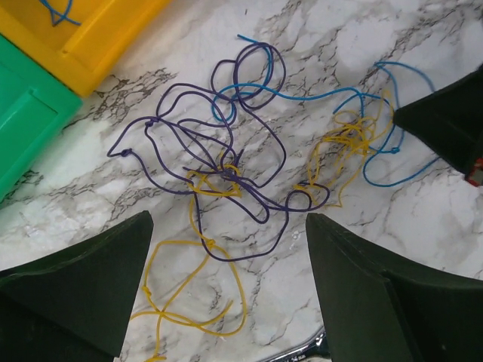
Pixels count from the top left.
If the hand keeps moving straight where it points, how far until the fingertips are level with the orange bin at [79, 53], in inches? 3.6 inches
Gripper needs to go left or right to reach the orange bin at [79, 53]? left
